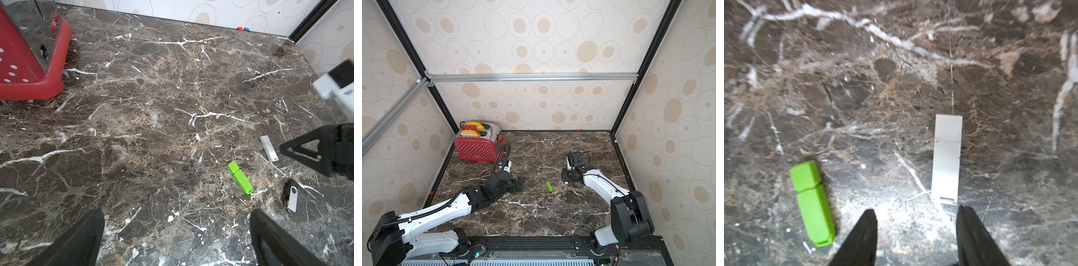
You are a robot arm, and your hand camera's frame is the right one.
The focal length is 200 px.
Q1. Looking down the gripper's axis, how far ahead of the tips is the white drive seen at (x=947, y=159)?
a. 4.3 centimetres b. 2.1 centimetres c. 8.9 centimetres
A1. a.

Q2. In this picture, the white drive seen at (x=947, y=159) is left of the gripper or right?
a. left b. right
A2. b.

